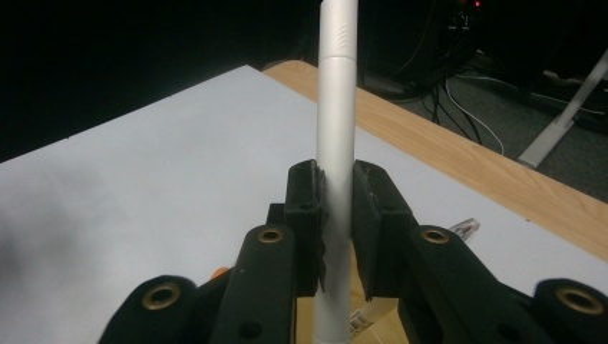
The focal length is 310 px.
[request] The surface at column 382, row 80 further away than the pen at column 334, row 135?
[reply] yes
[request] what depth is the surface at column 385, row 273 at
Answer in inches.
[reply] 2.9 in
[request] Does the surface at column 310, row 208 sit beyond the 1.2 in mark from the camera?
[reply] yes
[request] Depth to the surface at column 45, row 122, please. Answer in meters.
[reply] 0.405 m
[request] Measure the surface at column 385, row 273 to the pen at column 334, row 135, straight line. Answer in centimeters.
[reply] 4.0 cm
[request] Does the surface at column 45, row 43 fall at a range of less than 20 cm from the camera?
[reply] no
